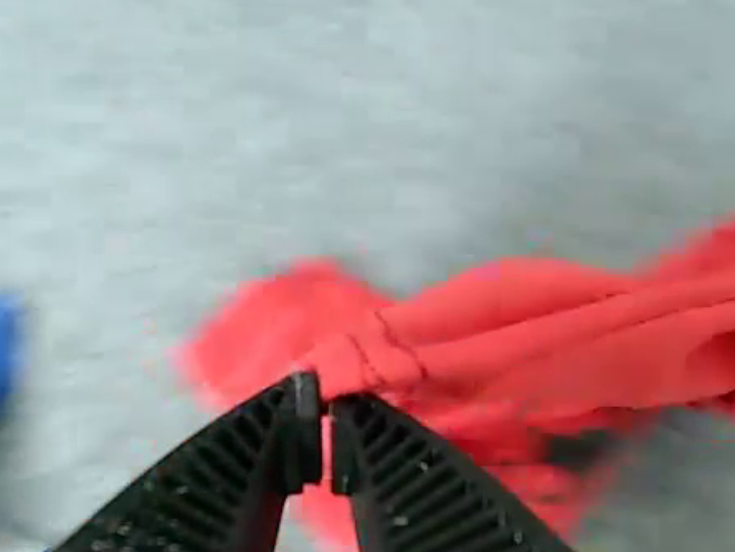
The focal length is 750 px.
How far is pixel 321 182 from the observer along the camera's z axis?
0.346 meters

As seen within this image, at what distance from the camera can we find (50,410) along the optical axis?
32.9 centimetres

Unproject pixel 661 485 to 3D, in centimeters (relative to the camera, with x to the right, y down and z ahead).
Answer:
(11.7, 8.3, 30.4)

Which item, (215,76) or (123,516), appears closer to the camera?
(123,516)

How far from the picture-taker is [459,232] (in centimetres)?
33.6

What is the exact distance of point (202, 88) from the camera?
0.362 m

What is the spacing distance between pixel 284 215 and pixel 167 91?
88mm

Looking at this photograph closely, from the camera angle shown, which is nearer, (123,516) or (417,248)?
(123,516)

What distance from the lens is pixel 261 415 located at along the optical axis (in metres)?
0.122

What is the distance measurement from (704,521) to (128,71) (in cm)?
32.5

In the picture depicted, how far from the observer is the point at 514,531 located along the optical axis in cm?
9.2

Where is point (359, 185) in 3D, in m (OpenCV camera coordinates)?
(-0.004, -0.041, 0.344)

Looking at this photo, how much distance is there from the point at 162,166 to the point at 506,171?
0.160 meters

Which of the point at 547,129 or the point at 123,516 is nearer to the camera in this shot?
the point at 123,516

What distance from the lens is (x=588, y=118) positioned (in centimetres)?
34.4

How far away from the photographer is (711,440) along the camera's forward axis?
307 mm

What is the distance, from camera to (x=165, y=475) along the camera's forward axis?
101mm

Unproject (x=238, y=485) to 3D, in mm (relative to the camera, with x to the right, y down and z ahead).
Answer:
(-18, 29, 104)

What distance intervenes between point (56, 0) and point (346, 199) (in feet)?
0.607

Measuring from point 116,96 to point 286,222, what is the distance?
0.108 meters

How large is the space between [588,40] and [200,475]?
1.021 ft
